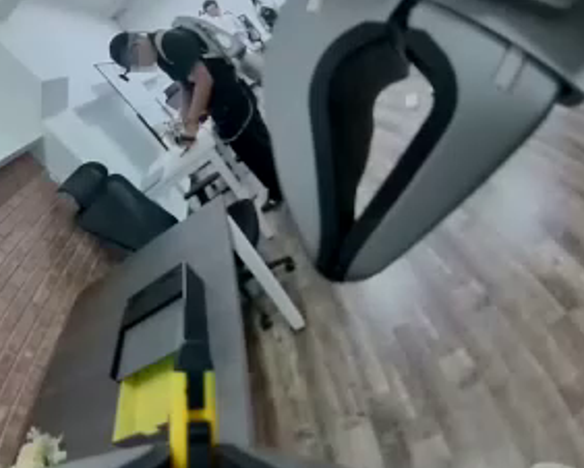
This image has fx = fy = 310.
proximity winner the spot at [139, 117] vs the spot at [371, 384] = spot at [371, 384]
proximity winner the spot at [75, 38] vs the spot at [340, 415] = spot at [340, 415]
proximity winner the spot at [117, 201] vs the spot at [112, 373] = spot at [112, 373]
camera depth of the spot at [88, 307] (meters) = 1.029
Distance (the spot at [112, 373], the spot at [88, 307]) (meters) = 0.656
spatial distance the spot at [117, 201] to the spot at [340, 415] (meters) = 1.483
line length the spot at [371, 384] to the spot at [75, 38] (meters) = 4.452
